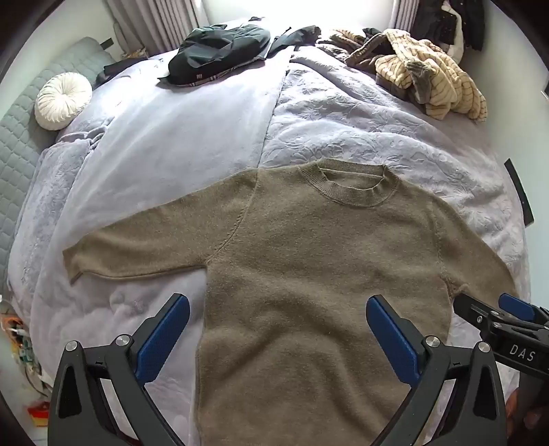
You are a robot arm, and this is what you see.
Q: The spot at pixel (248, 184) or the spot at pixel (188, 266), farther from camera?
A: spot at pixel (248, 184)
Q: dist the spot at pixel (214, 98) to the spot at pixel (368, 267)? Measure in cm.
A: 53.6
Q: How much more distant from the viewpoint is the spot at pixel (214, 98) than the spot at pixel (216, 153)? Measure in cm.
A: 6.2
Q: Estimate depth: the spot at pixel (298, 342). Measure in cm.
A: 26.9
